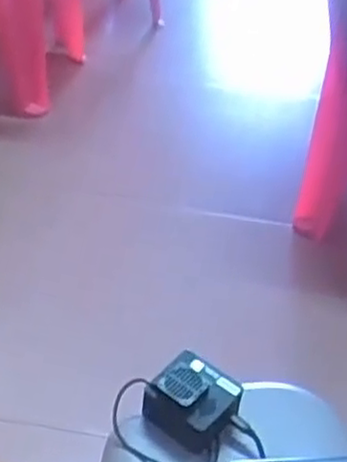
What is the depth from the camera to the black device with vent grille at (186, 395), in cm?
72.4
